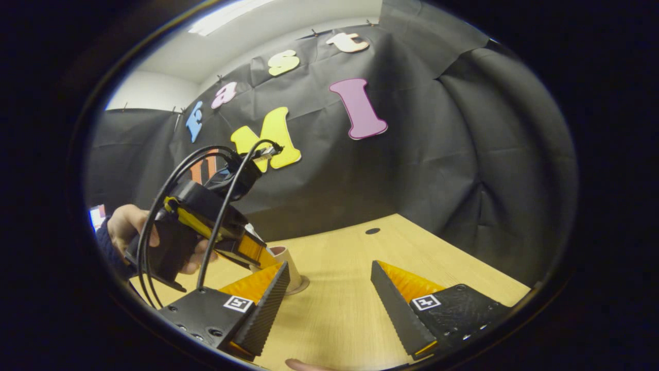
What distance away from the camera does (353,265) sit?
33.5 cm

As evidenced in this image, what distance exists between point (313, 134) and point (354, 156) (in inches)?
7.77

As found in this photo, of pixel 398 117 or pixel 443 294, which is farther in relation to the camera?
pixel 398 117

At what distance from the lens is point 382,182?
0.618 m

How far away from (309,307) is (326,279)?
0.315 feet

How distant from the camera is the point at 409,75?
0.506 metres

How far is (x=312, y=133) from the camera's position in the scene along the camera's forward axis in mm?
633

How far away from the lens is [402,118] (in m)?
0.550

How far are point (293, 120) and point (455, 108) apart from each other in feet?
2.365

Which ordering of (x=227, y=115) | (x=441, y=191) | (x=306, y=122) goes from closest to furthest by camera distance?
1. (x=441, y=191)
2. (x=306, y=122)
3. (x=227, y=115)

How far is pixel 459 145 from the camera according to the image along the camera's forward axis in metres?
0.491

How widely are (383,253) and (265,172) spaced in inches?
23.45

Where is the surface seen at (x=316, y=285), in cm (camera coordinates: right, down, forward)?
(-3.2, 21.7, 28.4)

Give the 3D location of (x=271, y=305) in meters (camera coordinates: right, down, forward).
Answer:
(-0.042, 0.088, 0.080)

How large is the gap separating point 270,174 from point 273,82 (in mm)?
625

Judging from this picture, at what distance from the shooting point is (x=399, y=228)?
0.480 metres

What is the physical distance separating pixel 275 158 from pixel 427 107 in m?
0.695

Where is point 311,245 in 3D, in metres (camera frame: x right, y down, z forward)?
(-0.075, 0.216, 0.552)

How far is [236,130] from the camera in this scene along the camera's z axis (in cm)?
74.2

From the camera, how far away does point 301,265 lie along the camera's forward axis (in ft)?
1.304

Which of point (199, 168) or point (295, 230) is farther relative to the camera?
point (199, 168)

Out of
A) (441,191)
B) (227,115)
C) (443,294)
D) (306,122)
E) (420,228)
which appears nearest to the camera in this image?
(443,294)

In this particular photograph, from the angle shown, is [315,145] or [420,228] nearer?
[420,228]
